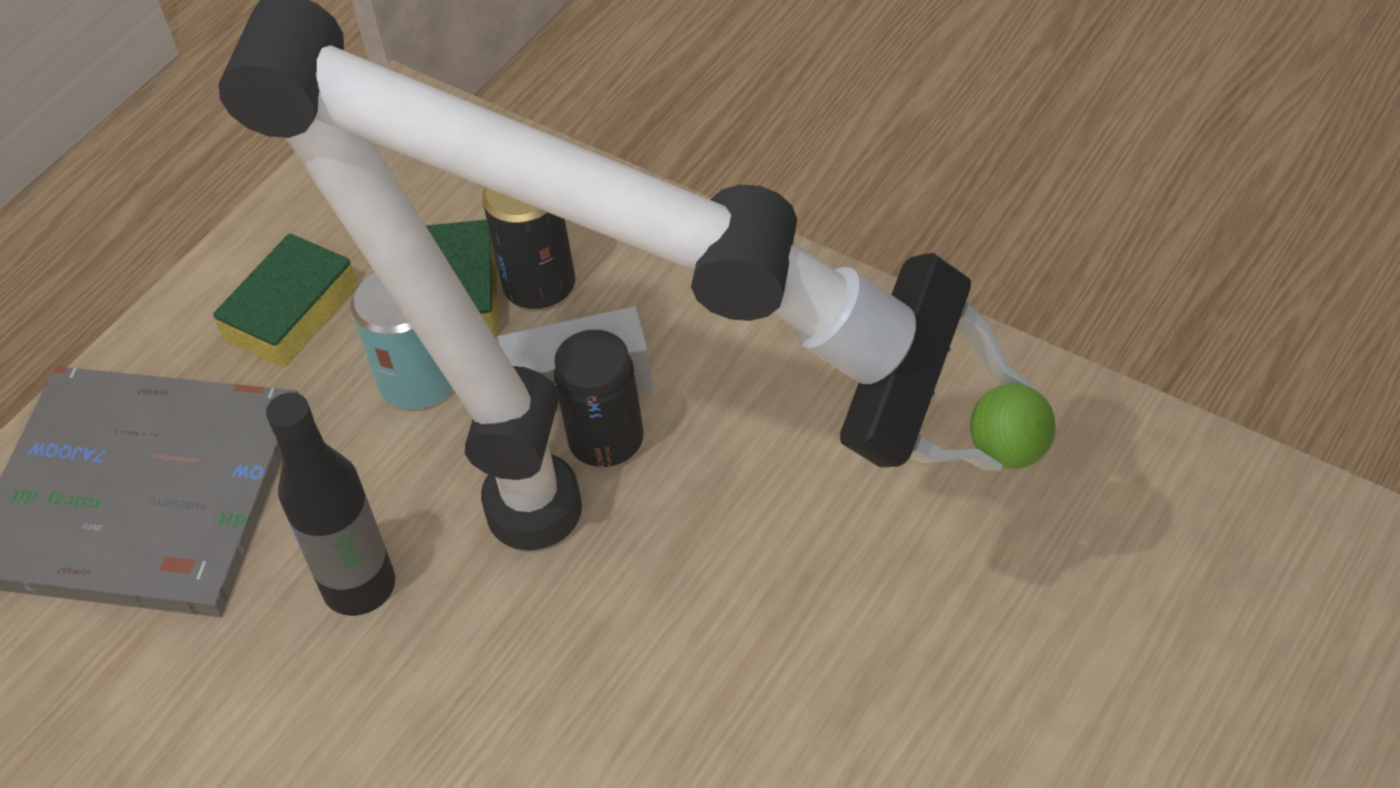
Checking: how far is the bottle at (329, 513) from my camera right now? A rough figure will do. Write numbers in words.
one hundred thirty-two centimetres
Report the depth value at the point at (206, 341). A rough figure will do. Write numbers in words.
one hundred sixty-two centimetres
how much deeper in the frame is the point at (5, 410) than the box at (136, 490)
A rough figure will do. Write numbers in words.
one hundred fourteen centimetres
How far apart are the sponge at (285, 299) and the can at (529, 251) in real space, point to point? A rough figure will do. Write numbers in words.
twenty-three centimetres
